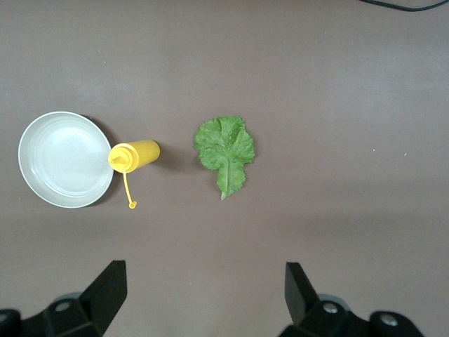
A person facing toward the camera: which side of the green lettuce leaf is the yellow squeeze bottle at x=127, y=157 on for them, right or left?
Right.
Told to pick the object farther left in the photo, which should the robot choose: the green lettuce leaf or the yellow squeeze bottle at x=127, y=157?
The yellow squeeze bottle.
